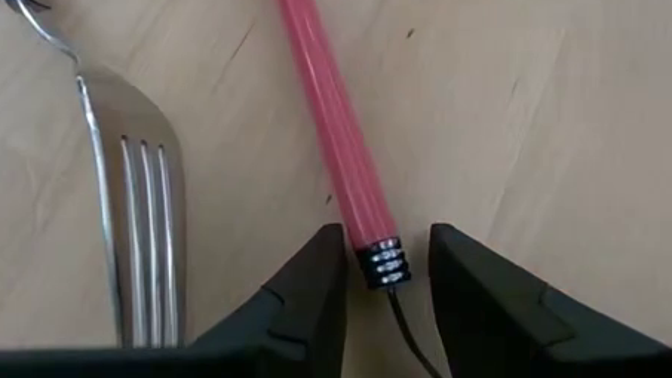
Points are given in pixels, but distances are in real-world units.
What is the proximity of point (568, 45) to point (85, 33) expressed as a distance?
0.123m

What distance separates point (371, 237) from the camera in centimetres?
10.3

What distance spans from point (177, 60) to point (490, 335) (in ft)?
0.312

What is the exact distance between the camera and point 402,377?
105 millimetres

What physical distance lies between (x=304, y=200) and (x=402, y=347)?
0.039 meters

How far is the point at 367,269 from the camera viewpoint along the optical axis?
0.103 m

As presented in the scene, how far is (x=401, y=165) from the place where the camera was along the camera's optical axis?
114 mm

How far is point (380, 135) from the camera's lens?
11.5 cm

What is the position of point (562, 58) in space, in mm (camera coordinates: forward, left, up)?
(119, -57, 33)

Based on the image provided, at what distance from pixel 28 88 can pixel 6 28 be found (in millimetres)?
18

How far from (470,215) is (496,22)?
50 mm

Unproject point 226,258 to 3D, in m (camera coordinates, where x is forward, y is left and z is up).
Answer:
(0.110, 0.025, -0.016)

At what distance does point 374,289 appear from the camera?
0.355ft

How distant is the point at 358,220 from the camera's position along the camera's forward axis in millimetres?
104

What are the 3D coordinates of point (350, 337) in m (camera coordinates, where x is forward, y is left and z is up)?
(0.107, -0.003, -0.033)

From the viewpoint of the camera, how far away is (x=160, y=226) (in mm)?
107

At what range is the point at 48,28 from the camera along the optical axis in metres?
0.120

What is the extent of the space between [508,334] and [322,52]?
2.91 inches
